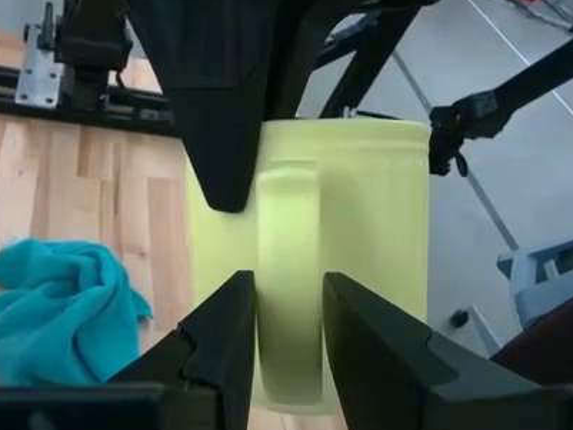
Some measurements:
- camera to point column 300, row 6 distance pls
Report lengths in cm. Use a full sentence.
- The distance from the camera to point column 300, row 6 is 12.4 centimeters.
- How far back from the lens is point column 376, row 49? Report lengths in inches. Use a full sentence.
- The camera sees point column 376, row 49 at a depth of 24.3 inches.
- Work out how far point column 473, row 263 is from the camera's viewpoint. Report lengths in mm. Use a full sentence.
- The z-distance from the camera to point column 473, row 263 is 2128 millimeters.
